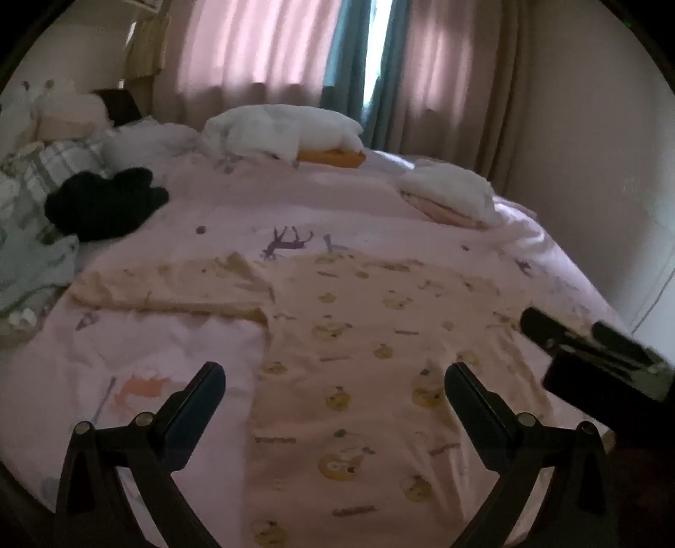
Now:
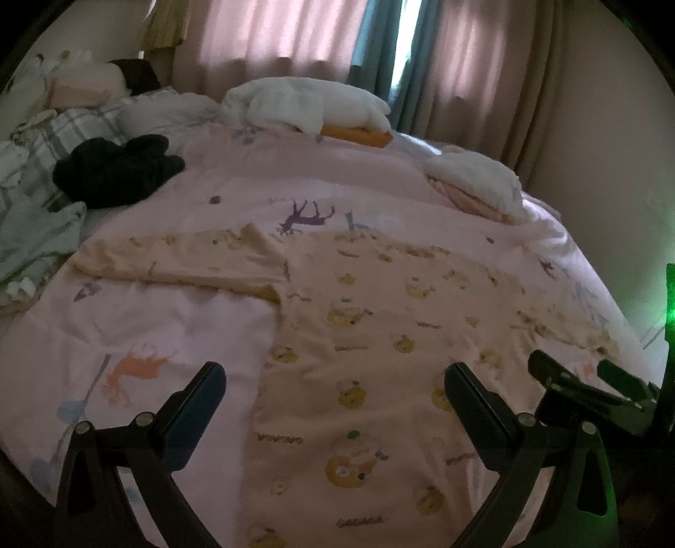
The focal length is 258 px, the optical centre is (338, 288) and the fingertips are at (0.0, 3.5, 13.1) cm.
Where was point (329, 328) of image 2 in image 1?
[313, 342]
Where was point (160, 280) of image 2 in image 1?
[156, 308]
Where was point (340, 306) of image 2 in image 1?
[322, 322]
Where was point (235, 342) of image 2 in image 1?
[229, 360]
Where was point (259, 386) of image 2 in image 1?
[253, 396]
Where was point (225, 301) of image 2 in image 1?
[217, 324]
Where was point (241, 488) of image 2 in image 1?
[244, 487]
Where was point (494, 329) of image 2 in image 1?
[470, 331]
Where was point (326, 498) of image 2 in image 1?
[321, 491]
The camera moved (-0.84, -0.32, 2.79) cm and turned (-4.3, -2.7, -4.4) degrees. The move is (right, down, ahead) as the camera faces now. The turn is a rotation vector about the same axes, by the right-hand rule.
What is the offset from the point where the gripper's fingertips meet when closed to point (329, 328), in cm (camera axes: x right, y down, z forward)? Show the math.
Match in image 1: (313, 342)
Lens distortion: small
Without the rotation = (313, 342) rotated by (4.3, 2.7, 4.4) degrees = (322, 320)
Disparity in y = 320 − 328 = -8 px, too small to triangulate
Depth ≈ 25.1 cm
Right of the camera = (x − centre x) × depth ÷ focal length = (329 − 338) × 25.1 ÷ 258 = -0.9 cm
Down from the camera = (y − centre y) × depth ÷ focal length = (328 − 288) × 25.1 ÷ 258 = 3.9 cm
Offset = (right, down, depth) − fingertips = (-0.9, 3.9, 25.1) − (0.0, 3.5, 13.1) = (-0.9, 0.4, 12.0) cm
If I closed now, would that point be between the fingertips? no
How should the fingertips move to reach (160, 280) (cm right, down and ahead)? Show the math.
Match in image 1: (156, 308)
Lens distortion: too large to triangulate
Depth ≈ 25.1 cm
Right of the camera ≈ -20.8 cm
Down from the camera ≈ -0.9 cm
Offset = (right, down, depth) − fingertips = (-20.8, -0.9, 25.1) − (0.0, 3.5, 13.1) = (-20.8, -4.4, 12.0) cm
If I closed now, would that point be between the fingertips? no
